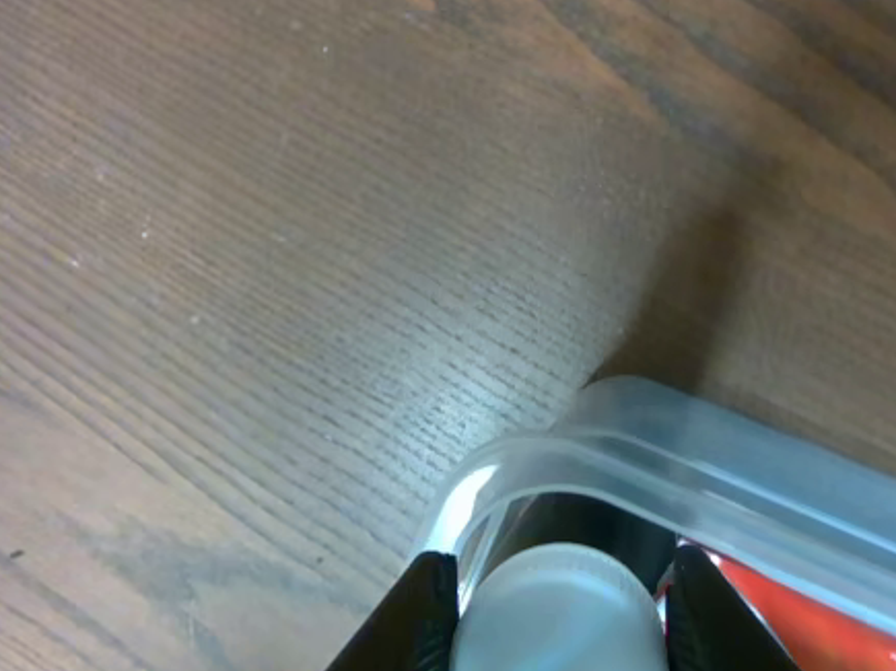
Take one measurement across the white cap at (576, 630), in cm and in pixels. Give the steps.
Physical span: about 2.4 cm
Edge pixels: (458, 630), (662, 630)
Apparent span = 662 - 458 = 204 px
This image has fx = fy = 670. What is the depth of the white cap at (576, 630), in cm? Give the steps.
Distance = focal length * physical span / apparent span = 670 * 2.4 / 204 = 7.9 cm
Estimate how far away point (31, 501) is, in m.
0.249
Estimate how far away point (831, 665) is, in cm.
15.9
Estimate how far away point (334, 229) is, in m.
0.204
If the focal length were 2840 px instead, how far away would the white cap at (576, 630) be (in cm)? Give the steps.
Distance = focal length * physical span / apparent span = 2840 * 2.4 / 204 = 33.4 cm
